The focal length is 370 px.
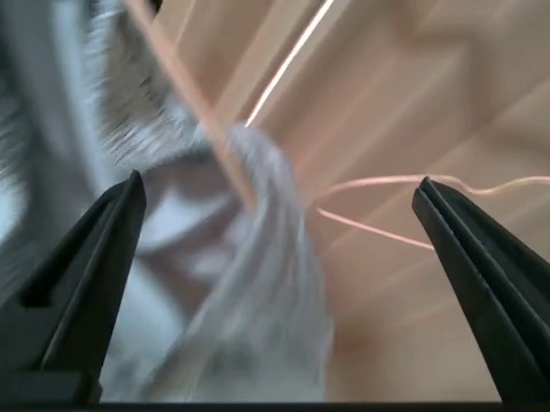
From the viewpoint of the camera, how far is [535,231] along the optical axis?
44.5cm

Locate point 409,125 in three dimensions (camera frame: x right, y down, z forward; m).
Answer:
(0.171, -0.103, 0.479)

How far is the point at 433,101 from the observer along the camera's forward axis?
1.462 ft

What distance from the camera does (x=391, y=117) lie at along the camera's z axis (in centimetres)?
48.9

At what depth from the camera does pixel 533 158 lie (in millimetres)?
413

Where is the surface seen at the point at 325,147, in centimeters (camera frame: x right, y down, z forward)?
(7.9, -9.2, 58.3)

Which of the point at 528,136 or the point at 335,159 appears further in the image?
the point at 335,159

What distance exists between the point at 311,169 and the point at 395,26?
25.7 centimetres

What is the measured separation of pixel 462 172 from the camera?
0.466m

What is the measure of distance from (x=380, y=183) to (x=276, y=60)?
0.241 m

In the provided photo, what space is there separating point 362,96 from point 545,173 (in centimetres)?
22.6

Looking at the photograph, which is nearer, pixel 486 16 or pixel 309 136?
pixel 486 16

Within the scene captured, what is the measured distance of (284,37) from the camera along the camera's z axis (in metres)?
0.523

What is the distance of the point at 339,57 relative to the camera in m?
0.490

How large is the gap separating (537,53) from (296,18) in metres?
0.281

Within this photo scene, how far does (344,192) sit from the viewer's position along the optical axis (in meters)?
0.604

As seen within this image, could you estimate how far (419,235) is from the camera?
0.570 metres

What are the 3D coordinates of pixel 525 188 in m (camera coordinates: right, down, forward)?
(0.283, -0.020, 0.430)

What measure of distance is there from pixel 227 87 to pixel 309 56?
7.50 inches

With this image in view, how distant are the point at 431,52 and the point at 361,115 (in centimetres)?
11.9
